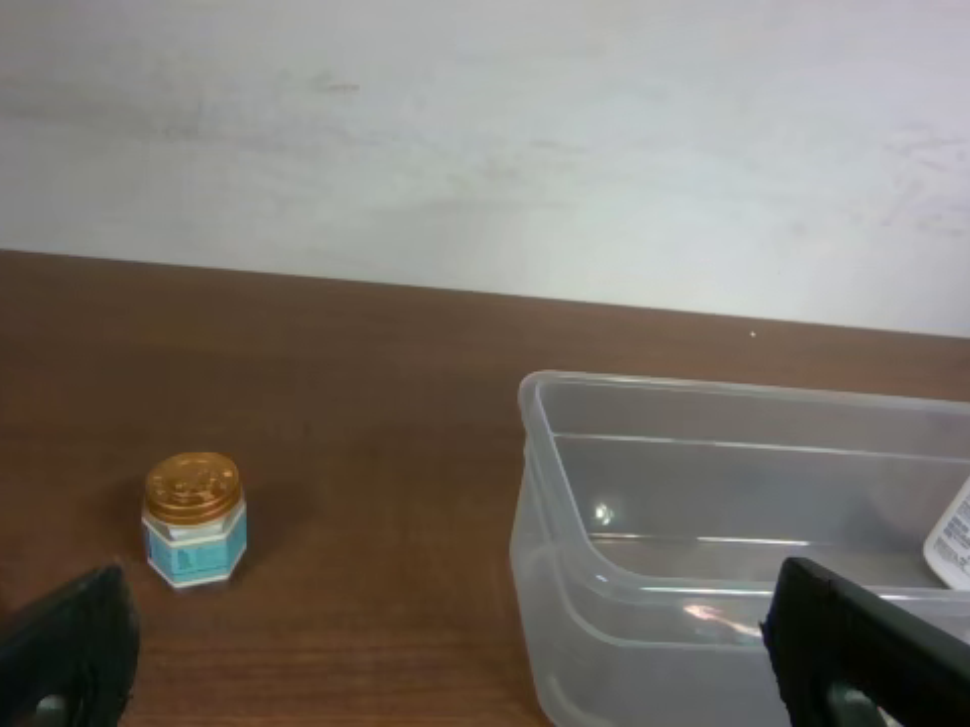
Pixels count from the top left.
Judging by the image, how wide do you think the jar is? 4.2 cm
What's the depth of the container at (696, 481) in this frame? 35.0 cm
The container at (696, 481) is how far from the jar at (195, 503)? 24.9 cm
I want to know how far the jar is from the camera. 27.6 cm
